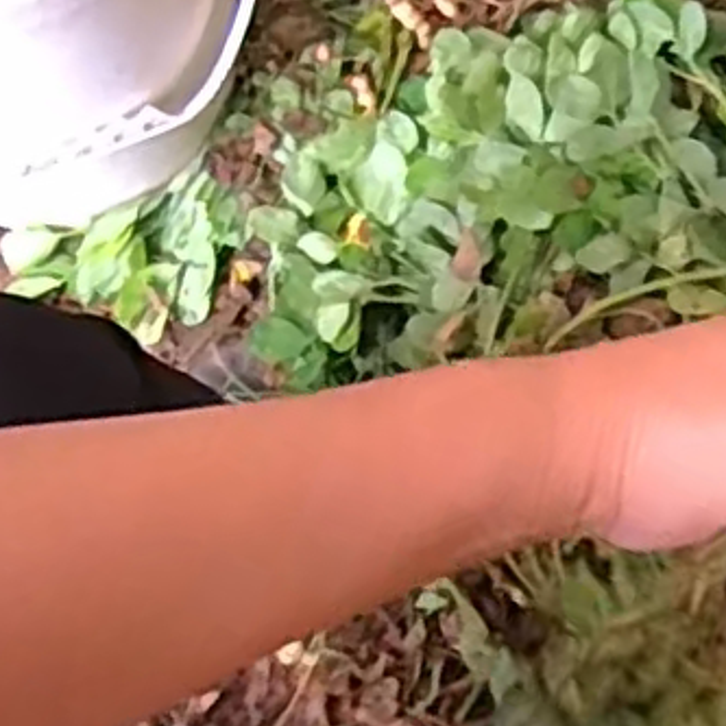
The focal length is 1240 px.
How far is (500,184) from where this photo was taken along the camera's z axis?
29.61 inches

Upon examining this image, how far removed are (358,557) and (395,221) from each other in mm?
531

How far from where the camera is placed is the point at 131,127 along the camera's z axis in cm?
74.7

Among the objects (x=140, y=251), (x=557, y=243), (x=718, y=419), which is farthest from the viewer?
(x=140, y=251)

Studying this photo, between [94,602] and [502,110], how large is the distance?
1.805 feet

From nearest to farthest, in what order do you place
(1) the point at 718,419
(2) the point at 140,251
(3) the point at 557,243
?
(1) the point at 718,419 < (3) the point at 557,243 < (2) the point at 140,251

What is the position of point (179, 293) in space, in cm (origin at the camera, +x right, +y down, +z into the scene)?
(-12.5, -4.9, 84.1)

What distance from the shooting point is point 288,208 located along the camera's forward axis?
2.715 feet

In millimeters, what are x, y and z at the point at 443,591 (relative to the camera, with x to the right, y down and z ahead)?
(49, 139, 777)

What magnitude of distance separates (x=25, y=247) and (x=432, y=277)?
11.91 inches

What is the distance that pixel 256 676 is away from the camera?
803 millimetres

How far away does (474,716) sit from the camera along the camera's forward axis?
2.538ft

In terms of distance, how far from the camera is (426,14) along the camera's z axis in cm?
85.4

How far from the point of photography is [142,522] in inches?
11.17

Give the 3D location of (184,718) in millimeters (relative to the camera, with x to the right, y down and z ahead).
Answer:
(-110, 215, 778)

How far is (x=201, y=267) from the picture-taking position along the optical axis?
0.844 metres

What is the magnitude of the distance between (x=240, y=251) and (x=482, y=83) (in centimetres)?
20.1

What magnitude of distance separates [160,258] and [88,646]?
589 millimetres

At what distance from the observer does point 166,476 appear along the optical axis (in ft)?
0.943

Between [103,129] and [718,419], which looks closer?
[718,419]

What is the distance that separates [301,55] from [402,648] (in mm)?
407

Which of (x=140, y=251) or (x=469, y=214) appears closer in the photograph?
(x=469, y=214)
